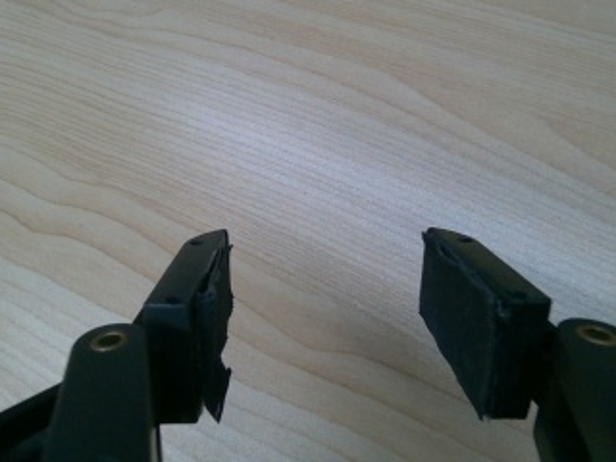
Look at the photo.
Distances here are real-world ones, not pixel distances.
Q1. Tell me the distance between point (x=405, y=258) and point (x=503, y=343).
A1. Approx. 80 millimeters

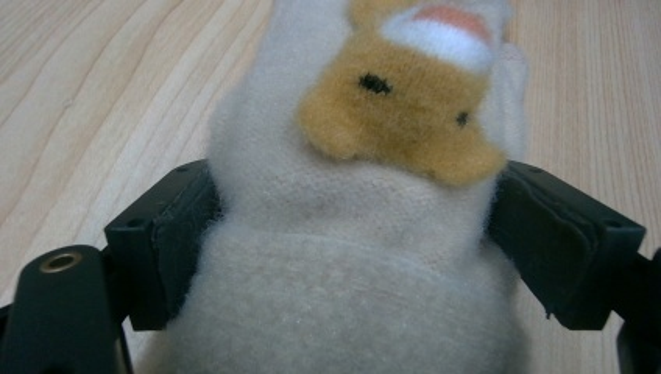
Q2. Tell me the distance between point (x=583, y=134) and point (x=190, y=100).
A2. Approx. 151 millimeters

